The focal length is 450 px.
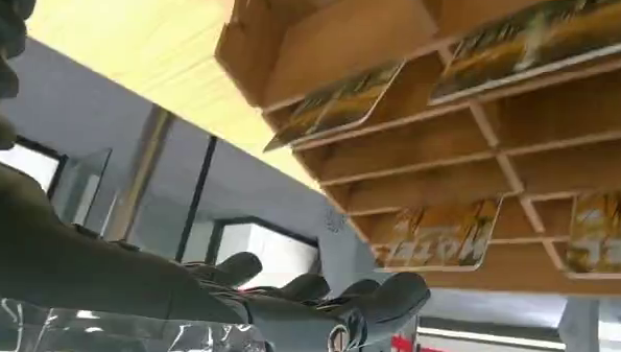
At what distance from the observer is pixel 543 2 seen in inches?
5.31

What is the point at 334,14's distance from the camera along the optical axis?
215mm

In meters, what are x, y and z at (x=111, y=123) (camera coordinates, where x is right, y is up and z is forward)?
(-1.046, 0.274, 2.380)

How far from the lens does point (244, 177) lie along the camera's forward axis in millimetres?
2754

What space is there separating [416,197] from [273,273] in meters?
3.495

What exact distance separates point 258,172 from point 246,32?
246.5cm

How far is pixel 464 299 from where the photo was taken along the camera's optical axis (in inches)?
215.24

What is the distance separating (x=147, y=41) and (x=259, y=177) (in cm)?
239.2

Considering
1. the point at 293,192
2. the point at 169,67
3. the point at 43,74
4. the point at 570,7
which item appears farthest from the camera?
the point at 293,192

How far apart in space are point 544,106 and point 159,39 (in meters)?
0.261

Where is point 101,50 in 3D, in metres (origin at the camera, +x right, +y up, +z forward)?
(-0.161, 0.097, 0.350)

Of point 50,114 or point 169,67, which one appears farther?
point 50,114

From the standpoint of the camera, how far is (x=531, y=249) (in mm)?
229

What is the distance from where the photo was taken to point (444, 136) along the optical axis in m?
0.200

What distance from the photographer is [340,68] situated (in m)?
0.191

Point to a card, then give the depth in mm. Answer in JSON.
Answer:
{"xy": [547, 29], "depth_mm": 121}

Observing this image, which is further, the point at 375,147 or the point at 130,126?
the point at 130,126

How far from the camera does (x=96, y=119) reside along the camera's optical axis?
235.6 centimetres
